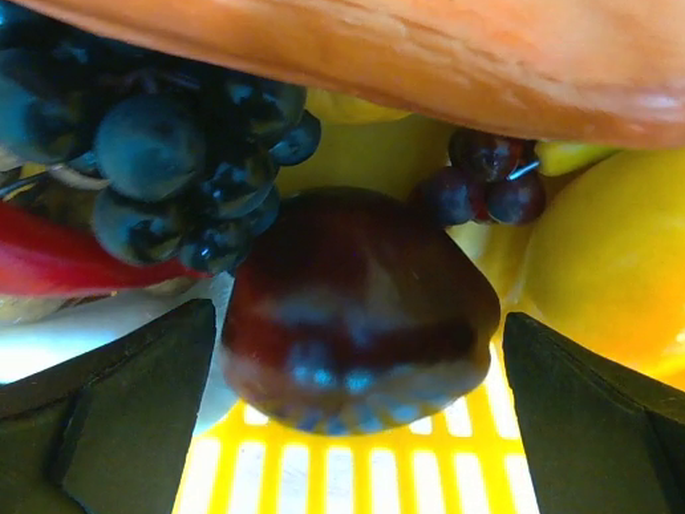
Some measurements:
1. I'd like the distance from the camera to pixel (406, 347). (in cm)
About 13.4 centimeters.
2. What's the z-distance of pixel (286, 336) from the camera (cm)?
About 13.2 centimeters.
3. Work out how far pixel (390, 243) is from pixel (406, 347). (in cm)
About 2.8 centimeters.
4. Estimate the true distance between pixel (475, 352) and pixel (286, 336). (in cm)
About 5.5 centimeters.
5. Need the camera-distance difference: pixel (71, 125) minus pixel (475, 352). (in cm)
About -6.3 centimeters.
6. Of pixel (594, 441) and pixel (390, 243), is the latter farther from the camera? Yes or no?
Yes.
